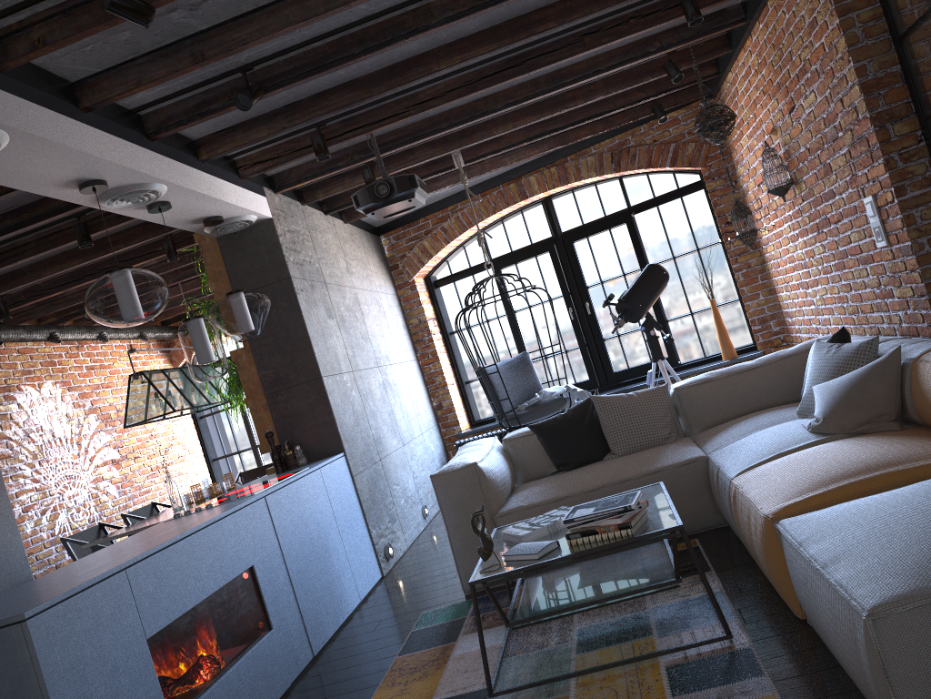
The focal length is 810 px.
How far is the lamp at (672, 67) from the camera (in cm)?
535.8
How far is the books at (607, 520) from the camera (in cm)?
289.7
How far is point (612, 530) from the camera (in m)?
2.88
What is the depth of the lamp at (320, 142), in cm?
468.3
